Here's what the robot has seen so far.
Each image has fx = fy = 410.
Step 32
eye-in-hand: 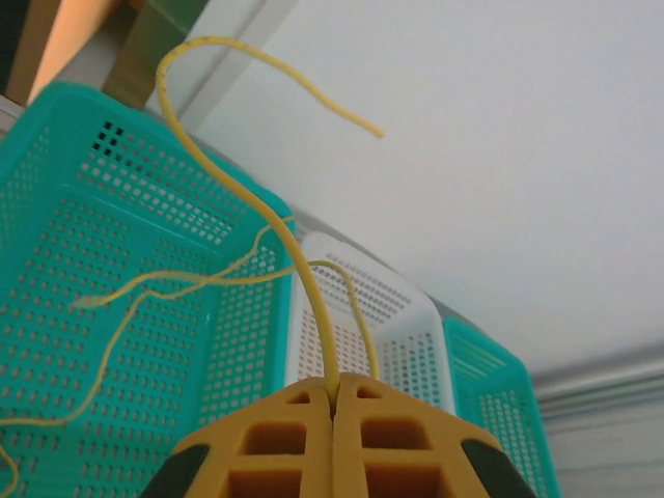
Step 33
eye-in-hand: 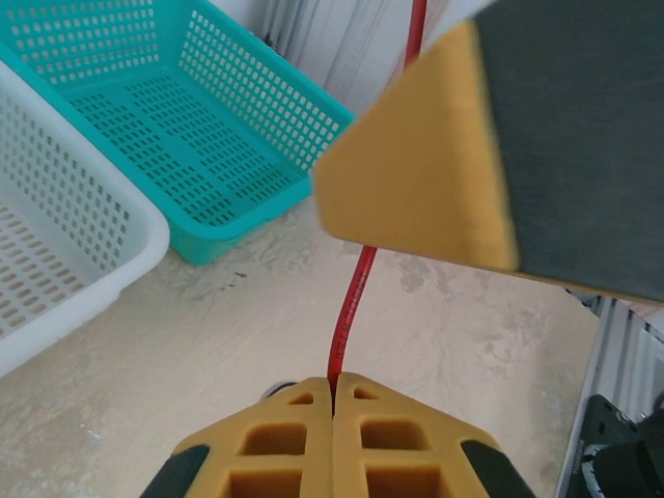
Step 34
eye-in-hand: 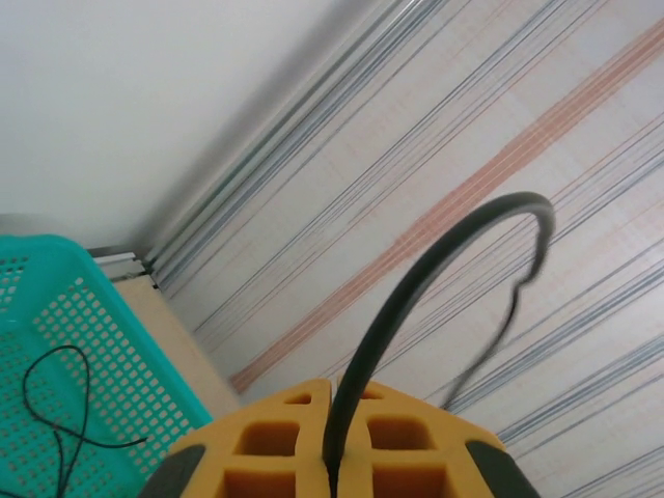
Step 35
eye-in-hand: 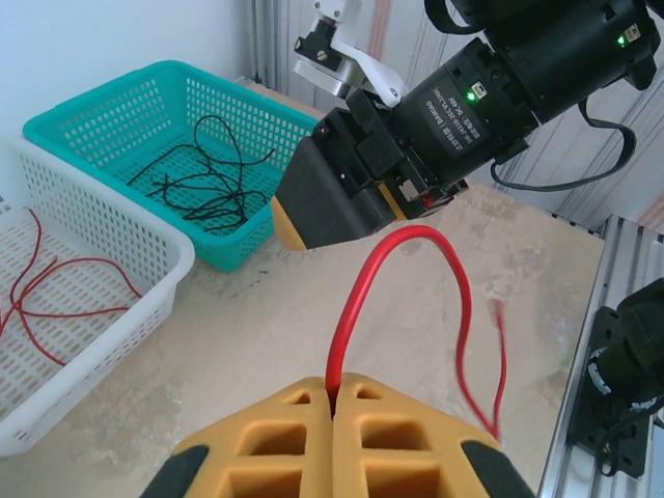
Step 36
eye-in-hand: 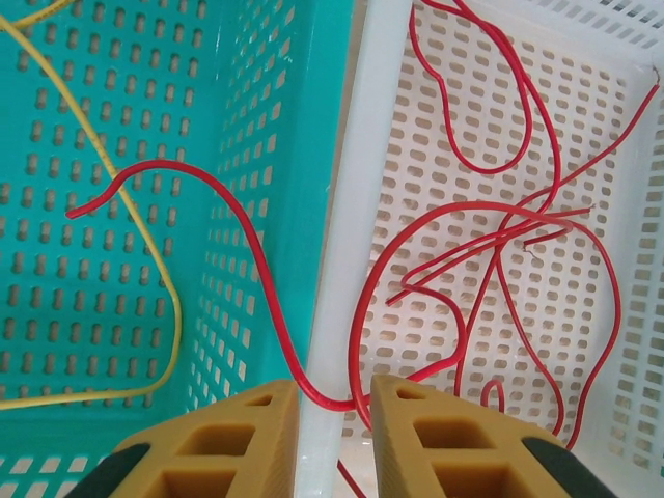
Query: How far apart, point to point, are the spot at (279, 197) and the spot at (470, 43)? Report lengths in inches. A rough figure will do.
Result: About 8 inches
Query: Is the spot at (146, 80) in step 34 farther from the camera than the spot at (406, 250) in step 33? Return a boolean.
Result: True
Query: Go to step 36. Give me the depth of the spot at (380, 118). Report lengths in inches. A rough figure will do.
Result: About 5 inches
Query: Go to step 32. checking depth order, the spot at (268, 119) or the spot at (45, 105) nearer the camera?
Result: The spot at (45, 105)
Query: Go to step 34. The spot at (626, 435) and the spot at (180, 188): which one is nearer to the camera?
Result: The spot at (626, 435)
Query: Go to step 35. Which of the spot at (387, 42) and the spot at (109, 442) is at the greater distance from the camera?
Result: The spot at (387, 42)
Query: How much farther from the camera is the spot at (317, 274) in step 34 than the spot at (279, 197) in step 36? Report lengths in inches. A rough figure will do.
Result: 20 inches
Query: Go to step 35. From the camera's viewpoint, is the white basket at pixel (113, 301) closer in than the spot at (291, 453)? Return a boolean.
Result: False
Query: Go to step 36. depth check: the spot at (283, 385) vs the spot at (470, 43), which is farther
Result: The spot at (470, 43)
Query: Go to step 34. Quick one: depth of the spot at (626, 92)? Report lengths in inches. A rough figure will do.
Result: About 19 inches
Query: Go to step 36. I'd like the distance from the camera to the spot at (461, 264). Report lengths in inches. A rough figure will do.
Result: About 9 inches
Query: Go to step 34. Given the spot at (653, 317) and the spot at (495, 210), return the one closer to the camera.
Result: The spot at (495, 210)
